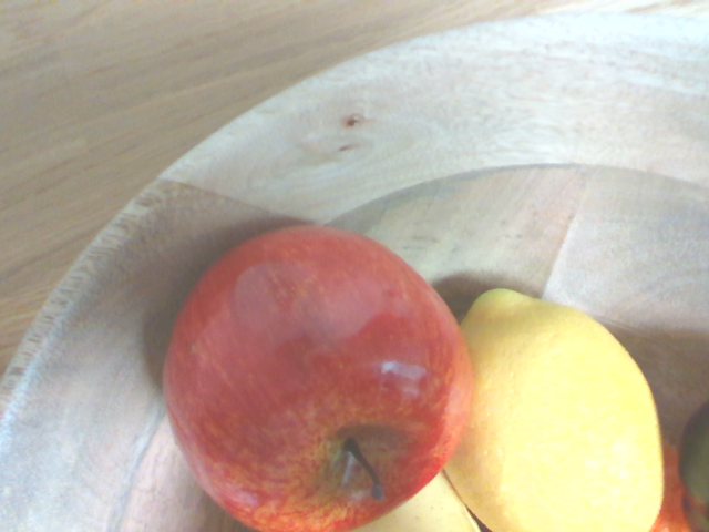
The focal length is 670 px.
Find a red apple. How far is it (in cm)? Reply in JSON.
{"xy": [318, 371], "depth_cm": 14.4}
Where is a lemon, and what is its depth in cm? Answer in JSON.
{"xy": [559, 451], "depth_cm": 17.4}
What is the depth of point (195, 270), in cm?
18.0
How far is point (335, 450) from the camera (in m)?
0.152
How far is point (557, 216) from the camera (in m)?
0.202
